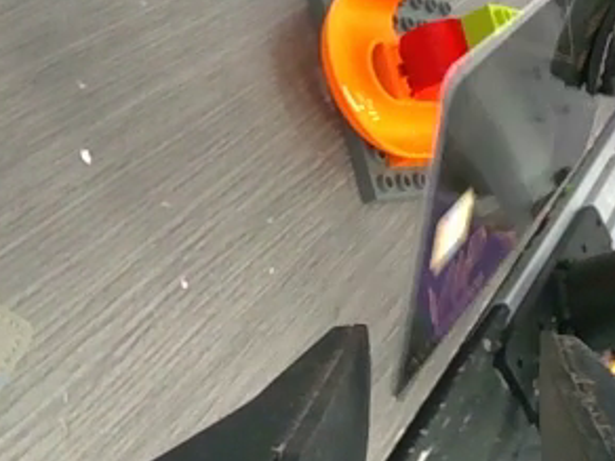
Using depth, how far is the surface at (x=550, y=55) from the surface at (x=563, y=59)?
The direct distance between the surface at (x=550, y=55) and the surface at (x=563, y=59) works out to 3 mm.

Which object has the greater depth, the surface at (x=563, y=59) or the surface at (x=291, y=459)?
Of the surface at (x=563, y=59) and the surface at (x=291, y=459), the camera is farther from the surface at (x=563, y=59).

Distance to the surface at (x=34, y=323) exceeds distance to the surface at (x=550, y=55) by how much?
From the camera, the surface at (x=34, y=323) is more distant than the surface at (x=550, y=55) by 173 mm.

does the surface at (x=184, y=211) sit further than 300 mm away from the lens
Yes.

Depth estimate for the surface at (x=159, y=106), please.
From where the picture was taken, the surface at (x=159, y=106) is about 397 mm away.

